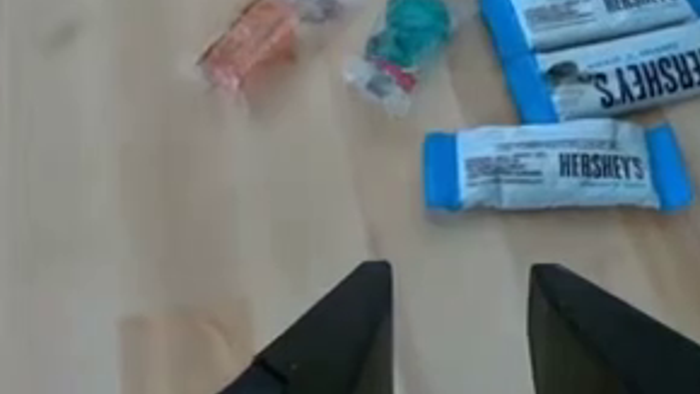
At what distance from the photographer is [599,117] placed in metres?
0.285

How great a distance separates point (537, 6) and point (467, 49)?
0.107 feet

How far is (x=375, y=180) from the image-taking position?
283 mm

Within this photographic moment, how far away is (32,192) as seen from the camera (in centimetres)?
28.5

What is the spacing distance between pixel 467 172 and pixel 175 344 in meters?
0.113

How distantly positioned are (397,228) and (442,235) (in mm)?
16

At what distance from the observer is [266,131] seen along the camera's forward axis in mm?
293

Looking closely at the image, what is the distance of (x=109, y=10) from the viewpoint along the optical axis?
0.319 metres

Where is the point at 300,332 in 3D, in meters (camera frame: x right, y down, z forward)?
(-0.005, 0.014, 0.082)

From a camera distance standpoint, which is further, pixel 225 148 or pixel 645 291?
pixel 225 148

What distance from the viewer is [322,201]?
11.03 inches

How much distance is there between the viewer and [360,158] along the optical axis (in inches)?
11.32

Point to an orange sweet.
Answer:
[259, 25]

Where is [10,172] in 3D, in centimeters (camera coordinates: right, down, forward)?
(-12.2, -0.9, 28.9)

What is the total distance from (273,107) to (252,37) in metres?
0.034

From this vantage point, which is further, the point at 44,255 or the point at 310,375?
the point at 44,255

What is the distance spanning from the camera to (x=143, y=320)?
0.264 m

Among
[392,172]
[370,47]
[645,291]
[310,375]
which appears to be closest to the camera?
[310,375]

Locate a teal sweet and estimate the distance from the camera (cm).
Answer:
(399, 32), 30.4 cm
